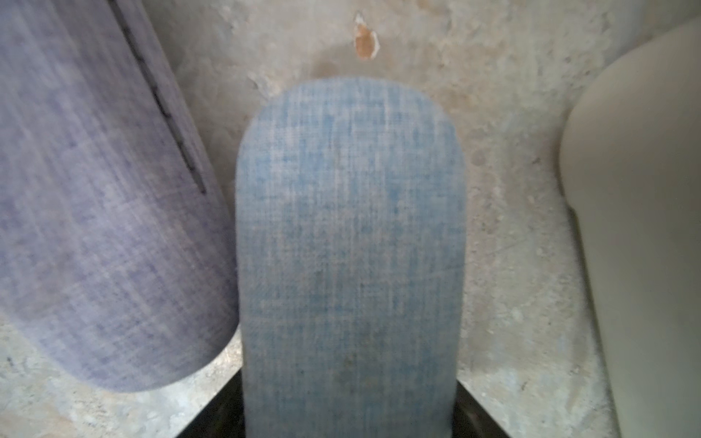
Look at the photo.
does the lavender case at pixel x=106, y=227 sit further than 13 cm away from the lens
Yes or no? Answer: no
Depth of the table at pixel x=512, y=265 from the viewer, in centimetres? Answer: Looks like 9.9 cm.
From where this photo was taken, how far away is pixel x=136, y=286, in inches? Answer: 2.4 in, roughly.
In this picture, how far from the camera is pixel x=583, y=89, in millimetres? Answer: Its depth is about 88 mm.
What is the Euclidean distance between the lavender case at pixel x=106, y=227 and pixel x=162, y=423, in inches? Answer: It's about 3.8 in.
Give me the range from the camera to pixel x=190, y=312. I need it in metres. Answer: I'd estimate 0.064 m.
